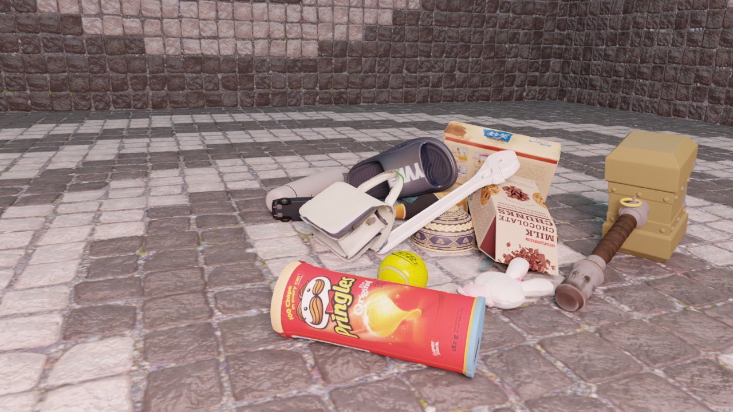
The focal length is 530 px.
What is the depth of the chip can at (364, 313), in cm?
55.9
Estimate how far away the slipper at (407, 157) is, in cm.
101.5
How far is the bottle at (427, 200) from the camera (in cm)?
97.1
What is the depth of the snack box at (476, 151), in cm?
99.7
